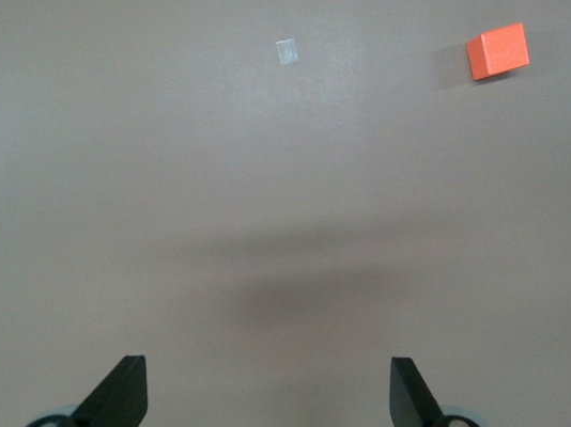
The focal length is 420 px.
Depth comparison of point (555,410) and point (540,33): the farther is point (555,410).
Depth comparison of point (184,376) and point (467,64): the farther is point (184,376).
Judging by eye, point (135,69) is 55cm from the camera.
The distance from the camera to point (511,211) comes out to 56cm.
The range from the camera to point (287,275) is 59cm.
Point (467,64) and point (540,33) sit about 10cm from each other.
